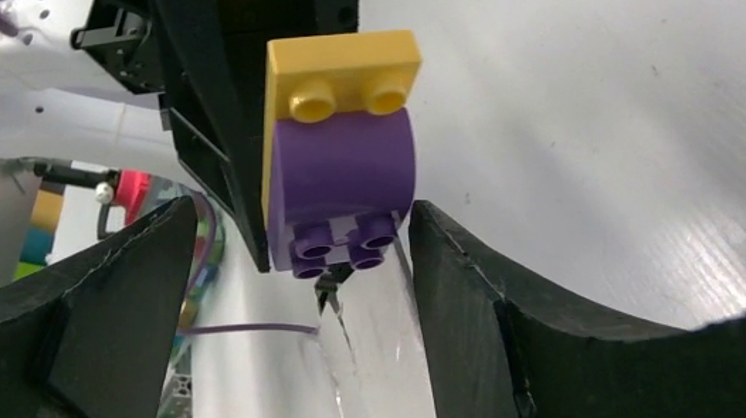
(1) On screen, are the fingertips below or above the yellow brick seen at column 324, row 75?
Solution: The fingertips appear below the yellow brick seen at column 324, row 75 in the shot.
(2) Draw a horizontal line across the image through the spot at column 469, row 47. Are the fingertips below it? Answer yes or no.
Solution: Yes.
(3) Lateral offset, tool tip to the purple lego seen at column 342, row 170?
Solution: Looks like 10 mm right.
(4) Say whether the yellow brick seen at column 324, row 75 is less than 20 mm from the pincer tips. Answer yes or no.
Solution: no
